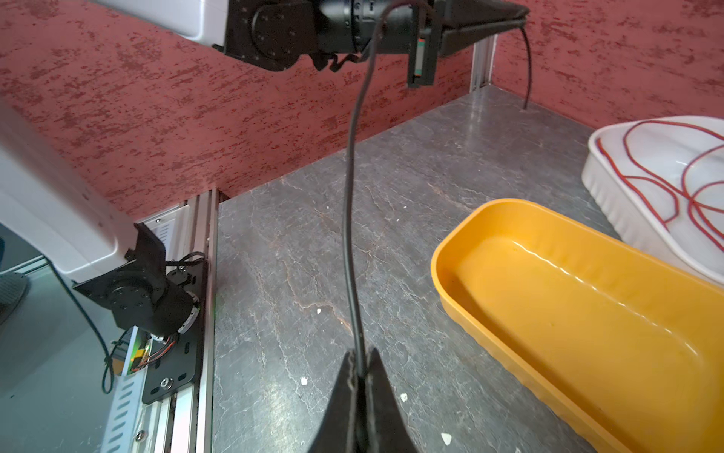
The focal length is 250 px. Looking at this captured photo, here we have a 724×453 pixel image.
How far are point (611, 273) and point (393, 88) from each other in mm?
533

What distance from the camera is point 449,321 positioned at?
1.006 feet

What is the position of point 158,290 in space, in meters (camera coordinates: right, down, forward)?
(-0.240, 0.080, 0.307)

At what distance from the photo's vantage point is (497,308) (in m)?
0.300

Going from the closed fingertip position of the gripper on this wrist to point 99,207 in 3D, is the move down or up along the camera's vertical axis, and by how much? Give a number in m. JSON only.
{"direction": "up", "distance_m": 0.062}

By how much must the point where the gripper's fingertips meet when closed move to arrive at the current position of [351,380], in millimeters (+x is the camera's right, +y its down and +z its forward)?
(-1, -5, -18)

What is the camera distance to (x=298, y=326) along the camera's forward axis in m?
0.344

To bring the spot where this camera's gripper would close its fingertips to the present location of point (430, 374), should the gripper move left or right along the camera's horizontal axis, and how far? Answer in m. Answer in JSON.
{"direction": "right", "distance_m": 0.080}

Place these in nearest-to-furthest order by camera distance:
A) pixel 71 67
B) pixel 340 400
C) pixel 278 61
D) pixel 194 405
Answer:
pixel 340 400
pixel 278 61
pixel 194 405
pixel 71 67

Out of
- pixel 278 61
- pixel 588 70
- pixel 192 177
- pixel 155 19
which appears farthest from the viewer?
pixel 192 177

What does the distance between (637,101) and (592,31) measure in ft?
0.435

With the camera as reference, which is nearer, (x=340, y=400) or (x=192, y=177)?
(x=340, y=400)

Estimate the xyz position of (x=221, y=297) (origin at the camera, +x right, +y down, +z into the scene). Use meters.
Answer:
(-0.216, 0.115, 0.402)

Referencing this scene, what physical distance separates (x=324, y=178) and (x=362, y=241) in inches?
7.40

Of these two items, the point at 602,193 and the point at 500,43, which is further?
the point at 500,43

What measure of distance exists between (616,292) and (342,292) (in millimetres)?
314

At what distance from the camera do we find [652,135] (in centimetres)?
35.4

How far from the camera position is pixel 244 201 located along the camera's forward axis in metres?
0.553

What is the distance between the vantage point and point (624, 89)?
0.418 m

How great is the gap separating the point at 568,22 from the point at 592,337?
1.654 ft

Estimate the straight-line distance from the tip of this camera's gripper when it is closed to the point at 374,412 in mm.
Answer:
33

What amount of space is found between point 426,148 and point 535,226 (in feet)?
0.891

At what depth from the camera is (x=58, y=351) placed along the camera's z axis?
0.398 metres

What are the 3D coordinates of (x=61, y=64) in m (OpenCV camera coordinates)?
(-0.470, -0.231, 0.403)

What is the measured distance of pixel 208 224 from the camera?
529 mm

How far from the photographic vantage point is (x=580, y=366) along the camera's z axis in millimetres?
250

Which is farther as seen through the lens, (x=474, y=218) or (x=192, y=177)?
(x=192, y=177)
